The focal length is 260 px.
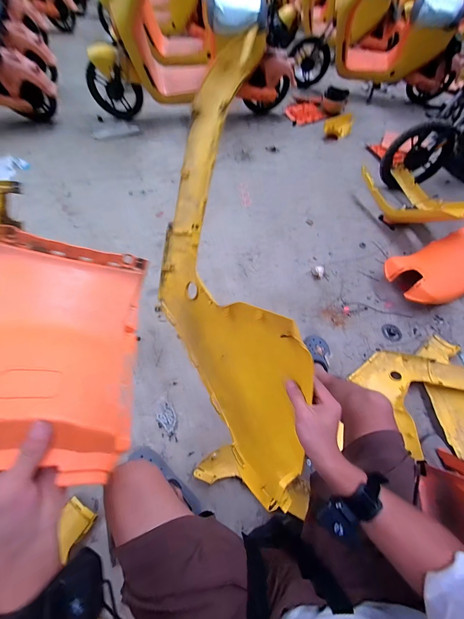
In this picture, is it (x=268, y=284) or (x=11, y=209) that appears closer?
(x=268, y=284)

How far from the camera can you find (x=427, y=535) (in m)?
0.33

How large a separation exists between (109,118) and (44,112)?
424 millimetres

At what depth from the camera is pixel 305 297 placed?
118.8 centimetres

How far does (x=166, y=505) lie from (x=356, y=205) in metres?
1.80

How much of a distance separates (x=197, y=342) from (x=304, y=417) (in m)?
0.31

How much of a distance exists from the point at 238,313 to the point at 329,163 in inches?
71.84

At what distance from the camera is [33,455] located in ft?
0.78

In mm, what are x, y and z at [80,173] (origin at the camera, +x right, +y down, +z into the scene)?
(-960, -858, 1638)

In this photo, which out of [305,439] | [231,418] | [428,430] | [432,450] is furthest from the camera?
[428,430]

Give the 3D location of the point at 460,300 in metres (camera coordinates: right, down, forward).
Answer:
(1.157, -0.046, 1.314)

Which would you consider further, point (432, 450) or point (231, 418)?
point (432, 450)

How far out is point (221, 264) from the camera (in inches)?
49.88

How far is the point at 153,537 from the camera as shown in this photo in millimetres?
379

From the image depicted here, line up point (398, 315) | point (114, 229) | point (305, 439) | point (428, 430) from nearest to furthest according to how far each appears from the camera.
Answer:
point (305, 439)
point (428, 430)
point (398, 315)
point (114, 229)

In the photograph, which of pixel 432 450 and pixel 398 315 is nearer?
pixel 432 450

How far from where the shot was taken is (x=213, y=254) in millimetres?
1300

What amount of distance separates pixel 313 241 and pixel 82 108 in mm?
2072

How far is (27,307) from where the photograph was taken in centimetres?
37.4

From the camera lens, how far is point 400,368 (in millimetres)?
1018

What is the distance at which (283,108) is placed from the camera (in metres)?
2.19

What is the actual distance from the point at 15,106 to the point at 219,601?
2.61 meters

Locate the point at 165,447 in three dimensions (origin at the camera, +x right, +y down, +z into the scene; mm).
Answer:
(-218, 450, 846)
